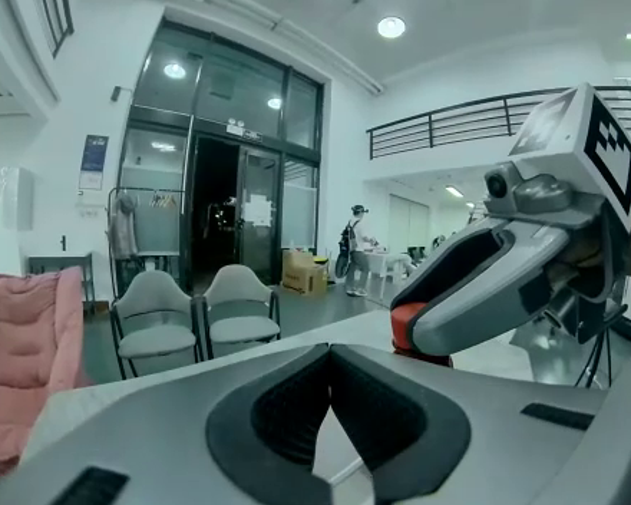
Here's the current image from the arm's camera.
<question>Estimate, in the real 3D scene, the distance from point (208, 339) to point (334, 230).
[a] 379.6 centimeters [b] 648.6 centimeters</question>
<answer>a</answer>
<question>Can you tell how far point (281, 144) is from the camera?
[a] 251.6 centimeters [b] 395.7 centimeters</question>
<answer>b</answer>
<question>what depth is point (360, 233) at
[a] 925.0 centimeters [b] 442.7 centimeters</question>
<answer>b</answer>
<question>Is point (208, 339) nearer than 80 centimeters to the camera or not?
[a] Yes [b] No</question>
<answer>b</answer>
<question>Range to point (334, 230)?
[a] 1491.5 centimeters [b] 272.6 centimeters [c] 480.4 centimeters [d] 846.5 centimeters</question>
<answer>c</answer>
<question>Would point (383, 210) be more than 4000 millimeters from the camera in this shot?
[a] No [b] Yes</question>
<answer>b</answer>
